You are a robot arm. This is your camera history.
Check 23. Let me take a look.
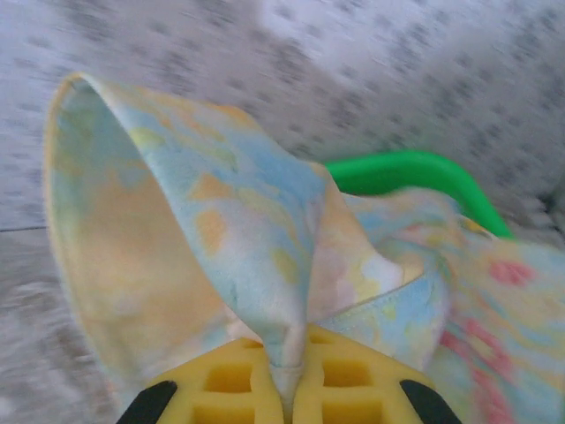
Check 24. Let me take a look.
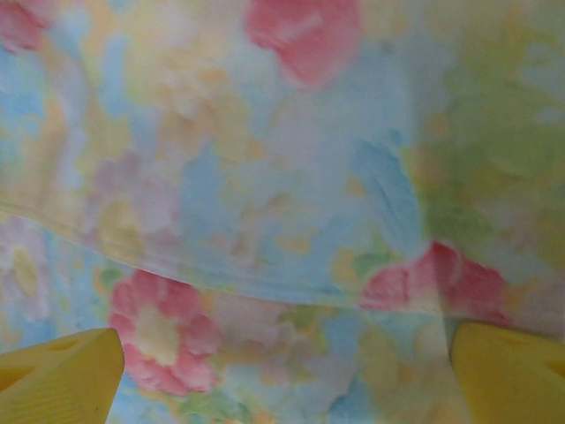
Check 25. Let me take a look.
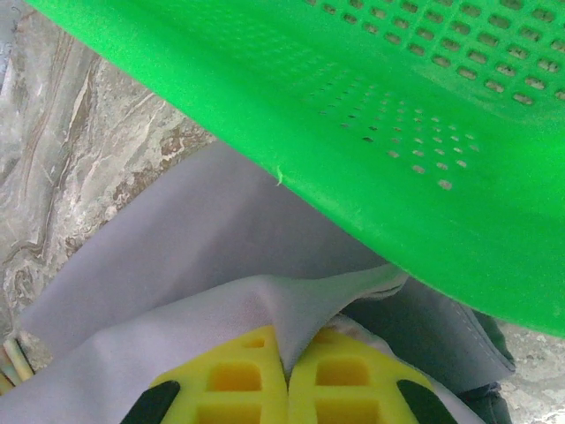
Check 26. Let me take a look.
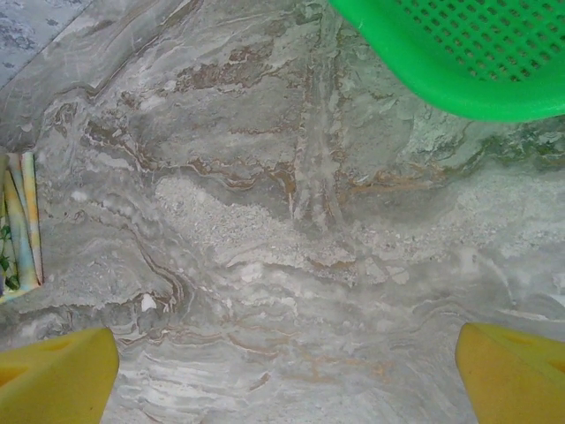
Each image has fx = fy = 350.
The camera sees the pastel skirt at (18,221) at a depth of 458 mm.
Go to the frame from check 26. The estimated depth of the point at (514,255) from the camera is 216 mm.
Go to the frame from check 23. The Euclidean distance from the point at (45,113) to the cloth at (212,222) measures 416 mm.
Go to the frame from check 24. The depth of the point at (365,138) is 91 mm.
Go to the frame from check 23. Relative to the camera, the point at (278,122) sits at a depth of 397 mm.
